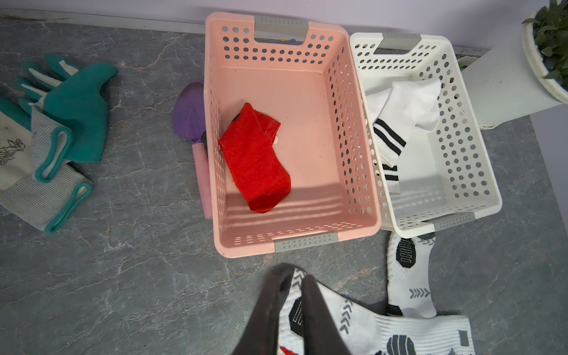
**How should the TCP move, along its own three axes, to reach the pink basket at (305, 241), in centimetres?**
2.3 centimeters to the right; 8.6 centimeters down; 11.8 centimeters forward

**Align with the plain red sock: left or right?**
Left

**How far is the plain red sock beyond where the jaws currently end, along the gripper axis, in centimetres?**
21.0 centimeters

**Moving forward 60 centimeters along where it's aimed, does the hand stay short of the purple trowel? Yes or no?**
No

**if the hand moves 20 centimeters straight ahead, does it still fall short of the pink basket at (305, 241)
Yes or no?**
No

